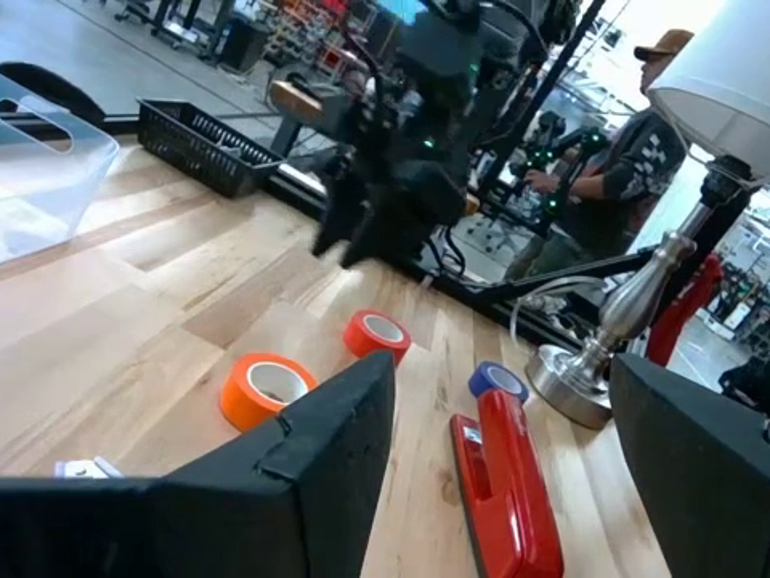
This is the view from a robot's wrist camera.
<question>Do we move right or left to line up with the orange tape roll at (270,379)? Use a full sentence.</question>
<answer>Relative to the end effector, the orange tape roll at (270,379) falls on the left.</answer>
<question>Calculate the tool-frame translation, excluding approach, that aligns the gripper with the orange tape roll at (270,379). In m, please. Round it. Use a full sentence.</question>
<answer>In the gripper's own frame, pointing the fingers straight at the orange tape roll at (270,379) calls for a shift of 0.14 m to the left and 0.13 m down.</answer>
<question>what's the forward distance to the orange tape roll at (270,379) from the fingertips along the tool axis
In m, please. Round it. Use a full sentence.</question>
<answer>Moving straight along its axis, the tool tip reaches the level of the orange tape roll at (270,379) after 0.22 m.</answer>
